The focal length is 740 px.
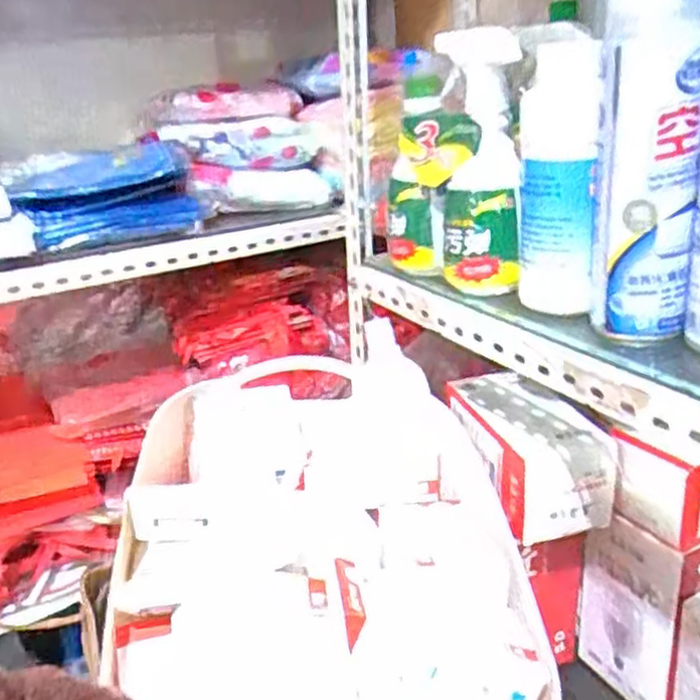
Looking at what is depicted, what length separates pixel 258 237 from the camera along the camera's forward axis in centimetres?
91.6

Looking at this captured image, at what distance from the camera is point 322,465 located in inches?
25.08

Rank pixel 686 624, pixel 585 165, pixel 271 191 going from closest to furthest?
pixel 585 165
pixel 686 624
pixel 271 191

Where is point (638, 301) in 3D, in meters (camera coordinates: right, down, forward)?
(0.193, -0.033, 0.493)

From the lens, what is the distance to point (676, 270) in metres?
0.481

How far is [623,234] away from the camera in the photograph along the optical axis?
0.483 m

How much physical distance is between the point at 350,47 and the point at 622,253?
1.091ft

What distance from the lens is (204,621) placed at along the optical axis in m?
0.466

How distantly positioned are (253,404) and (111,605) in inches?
7.76

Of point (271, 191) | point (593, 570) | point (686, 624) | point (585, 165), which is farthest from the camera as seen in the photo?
point (271, 191)

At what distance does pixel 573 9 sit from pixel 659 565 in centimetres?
53.0

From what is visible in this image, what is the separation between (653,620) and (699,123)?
0.396m

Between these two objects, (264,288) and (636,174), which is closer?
(636,174)

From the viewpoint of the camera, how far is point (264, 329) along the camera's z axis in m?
1.015

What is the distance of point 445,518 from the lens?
60.7cm

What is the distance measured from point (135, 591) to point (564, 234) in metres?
0.378

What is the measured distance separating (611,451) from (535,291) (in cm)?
14.0

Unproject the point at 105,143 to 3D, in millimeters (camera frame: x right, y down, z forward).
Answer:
(-367, -310, 1103)

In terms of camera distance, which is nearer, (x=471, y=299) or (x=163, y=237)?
(x=471, y=299)

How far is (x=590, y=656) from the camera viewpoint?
0.690 metres

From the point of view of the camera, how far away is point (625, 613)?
634mm

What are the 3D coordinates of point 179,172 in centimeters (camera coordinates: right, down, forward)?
(-20.4, -21.3, 88.1)
